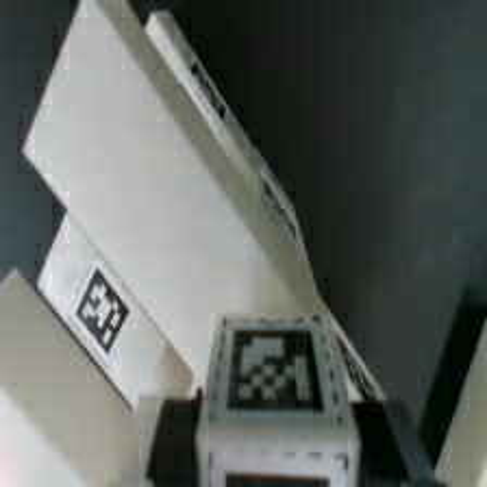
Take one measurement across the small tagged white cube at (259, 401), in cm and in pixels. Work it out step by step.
Real size: about 2.8 cm
Opposite edges: (203, 401), (346, 401)
Apparent size = 346 - 203 = 143 px
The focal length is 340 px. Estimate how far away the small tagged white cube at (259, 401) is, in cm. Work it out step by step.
Depth = focal length * real size / apparent size = 340 * 2.8 / 143 = 6.7 cm
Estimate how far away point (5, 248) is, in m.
0.20
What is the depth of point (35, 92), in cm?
18.4
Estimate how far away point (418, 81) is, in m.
0.19
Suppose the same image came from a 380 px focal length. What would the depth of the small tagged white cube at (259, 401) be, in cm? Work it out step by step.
Depth = focal length * real size / apparent size = 380 * 2.8 / 143 = 7.4 cm
